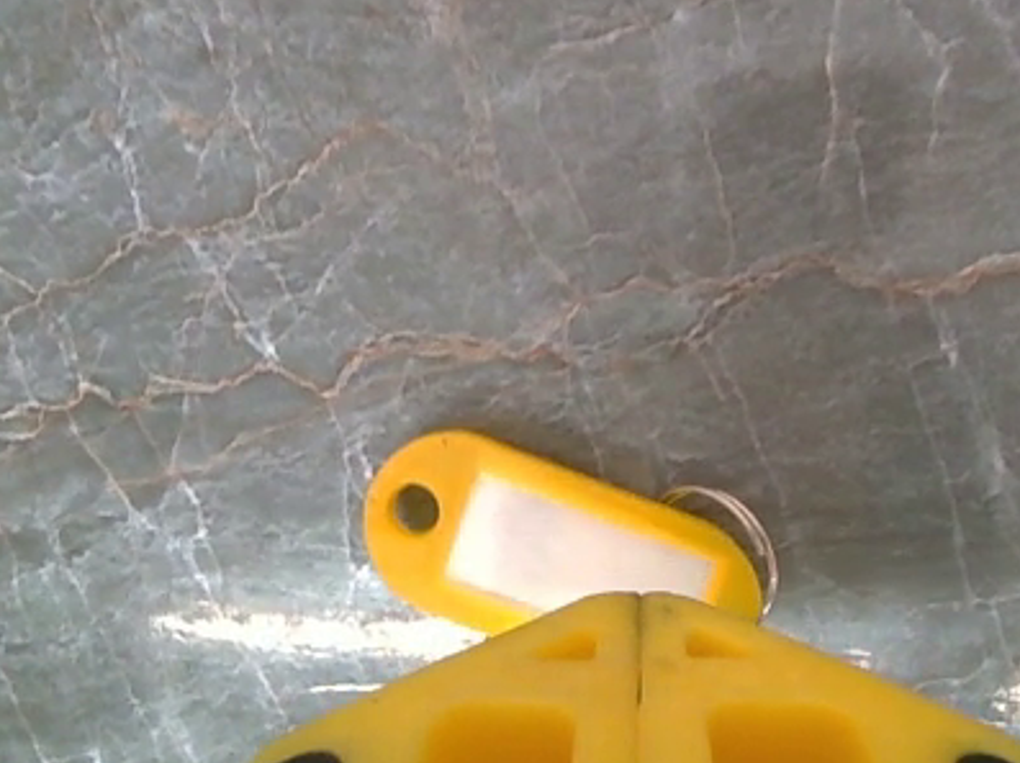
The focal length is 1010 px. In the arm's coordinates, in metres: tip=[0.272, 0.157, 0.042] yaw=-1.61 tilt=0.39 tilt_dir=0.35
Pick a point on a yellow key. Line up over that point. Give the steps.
Yellow key: pixel (558, 545)
Spot straight below the gripper: (680, 545)
Gap right in the image ≈ -0.014 m
Gap up in the image ≈ -0.001 m
Image right, in the arm's axes = (cos(yaw), sin(yaw)) = (cos(-1.61), sin(-1.61)) = (-0.039, -0.999)
Image up, in the arm's axes = (-sin(yaw), cos(yaw)) = (0.999, -0.039)
Move = gap right × image right + gap up × image up = -0.014 × (-0.039, -0.999) + (-0.001) × (0.999, -0.039) = (0.000, 0.014) m
Goal = tip + move = (0.272, 0.157) + (0.000, 0.014) = (0.272, 0.171) m
Length of the move = √(0.000² + 0.014²) = 0.014 m
Lined up before the move (within 0.02 m)? 0.014 < 0.02, so yes
